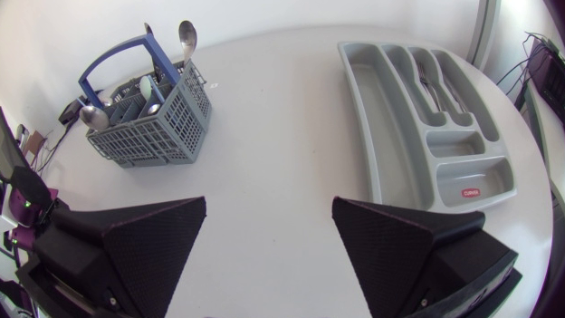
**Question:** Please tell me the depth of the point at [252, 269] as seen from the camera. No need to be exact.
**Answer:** 22 centimeters

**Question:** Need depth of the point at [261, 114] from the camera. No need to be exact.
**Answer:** 36 centimeters

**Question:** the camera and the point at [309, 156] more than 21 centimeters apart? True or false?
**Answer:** true

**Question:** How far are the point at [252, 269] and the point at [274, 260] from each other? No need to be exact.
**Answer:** 3 centimeters

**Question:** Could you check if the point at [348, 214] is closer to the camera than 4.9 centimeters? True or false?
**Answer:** false

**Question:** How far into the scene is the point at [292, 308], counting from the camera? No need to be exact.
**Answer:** 19 centimeters

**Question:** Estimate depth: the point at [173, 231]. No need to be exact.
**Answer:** 7 centimeters

